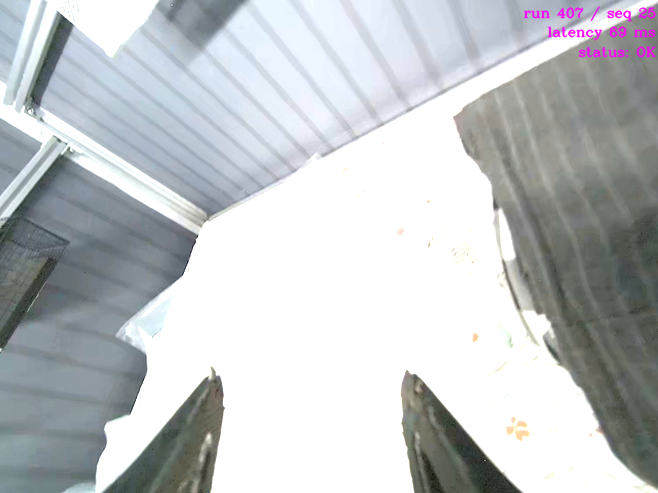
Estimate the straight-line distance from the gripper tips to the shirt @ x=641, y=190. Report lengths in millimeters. ~182 millimetres.
